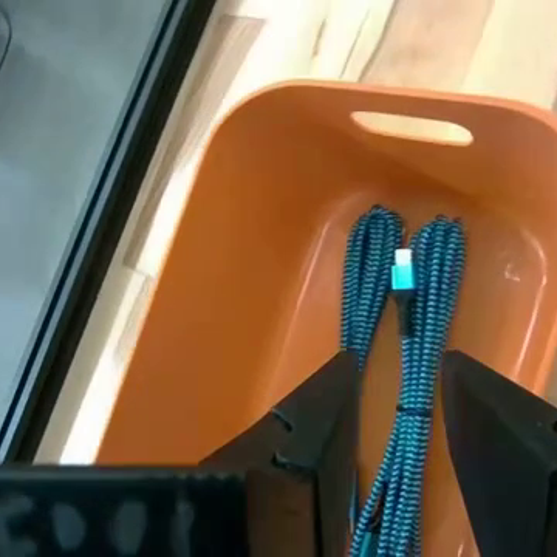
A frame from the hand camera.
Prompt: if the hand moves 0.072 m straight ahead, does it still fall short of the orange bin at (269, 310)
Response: yes

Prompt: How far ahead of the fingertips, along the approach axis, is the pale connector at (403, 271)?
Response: Counting only the direction the gripper points, the pale connector at (403, 271) is ahead of the jaw tips by 10.3 cm.

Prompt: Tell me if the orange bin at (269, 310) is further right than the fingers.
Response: no

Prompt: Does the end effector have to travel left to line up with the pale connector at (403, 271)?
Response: no

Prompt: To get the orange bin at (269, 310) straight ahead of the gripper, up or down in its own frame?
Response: For pointing at the orange bin at (269, 310), the required vertical shift in the tool frame is down.

